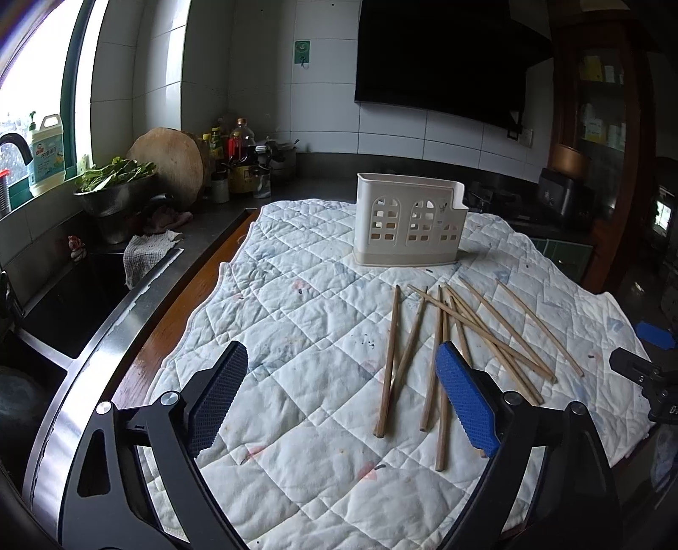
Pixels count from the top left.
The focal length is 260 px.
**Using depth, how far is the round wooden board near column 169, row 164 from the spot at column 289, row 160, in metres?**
0.51 metres.

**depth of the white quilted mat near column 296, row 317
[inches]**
12 inches.

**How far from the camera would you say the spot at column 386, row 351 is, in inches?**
11 inches.

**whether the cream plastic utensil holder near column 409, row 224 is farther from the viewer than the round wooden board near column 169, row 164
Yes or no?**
No.

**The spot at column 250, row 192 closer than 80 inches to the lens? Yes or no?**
Yes.

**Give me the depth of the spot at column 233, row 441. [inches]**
7 inches.

